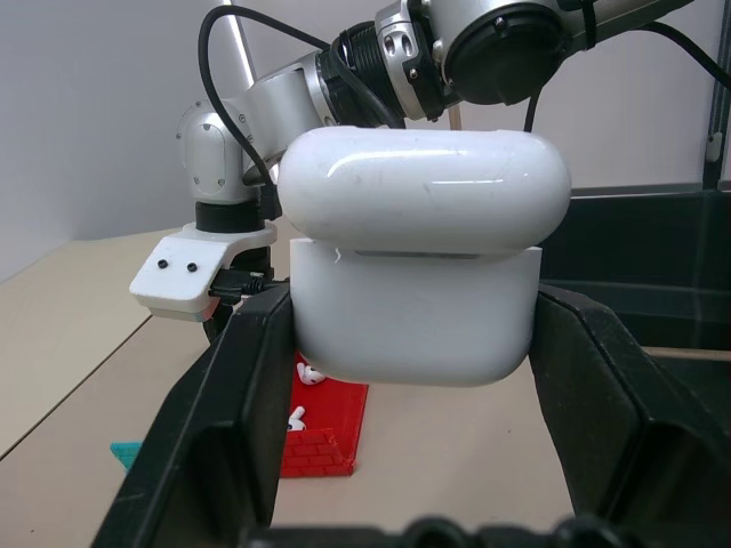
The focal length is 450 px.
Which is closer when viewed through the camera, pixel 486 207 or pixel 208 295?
pixel 486 207

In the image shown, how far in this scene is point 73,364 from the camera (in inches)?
17.71

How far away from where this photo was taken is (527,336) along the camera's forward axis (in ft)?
0.297

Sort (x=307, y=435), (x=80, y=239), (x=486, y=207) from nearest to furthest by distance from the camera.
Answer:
(x=486, y=207) < (x=307, y=435) < (x=80, y=239)

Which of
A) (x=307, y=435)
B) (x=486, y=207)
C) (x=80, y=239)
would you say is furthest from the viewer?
(x=80, y=239)

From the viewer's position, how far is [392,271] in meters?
0.085

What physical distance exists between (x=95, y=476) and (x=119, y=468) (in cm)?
1.7

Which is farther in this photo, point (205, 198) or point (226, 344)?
point (205, 198)

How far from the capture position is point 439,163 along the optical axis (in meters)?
0.073

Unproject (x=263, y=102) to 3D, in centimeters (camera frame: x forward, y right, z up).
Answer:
(28.0, -6.4, 10.8)

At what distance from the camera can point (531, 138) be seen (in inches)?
3.01

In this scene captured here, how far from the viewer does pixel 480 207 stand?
2.83 inches

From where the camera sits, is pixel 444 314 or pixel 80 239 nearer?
pixel 444 314

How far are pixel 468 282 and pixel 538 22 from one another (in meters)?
0.210

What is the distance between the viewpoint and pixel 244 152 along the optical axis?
29.3cm

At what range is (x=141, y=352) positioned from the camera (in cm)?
44.8

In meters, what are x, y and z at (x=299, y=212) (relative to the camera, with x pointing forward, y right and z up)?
(0.078, -0.011, 0.011)

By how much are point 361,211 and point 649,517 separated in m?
0.062

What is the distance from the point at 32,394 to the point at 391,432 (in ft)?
1.153

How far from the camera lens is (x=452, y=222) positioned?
0.241 ft

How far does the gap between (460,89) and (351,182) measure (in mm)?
221

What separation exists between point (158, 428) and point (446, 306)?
2.06 inches

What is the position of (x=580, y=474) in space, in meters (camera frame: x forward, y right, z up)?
(0.072, 0.035, -0.032)
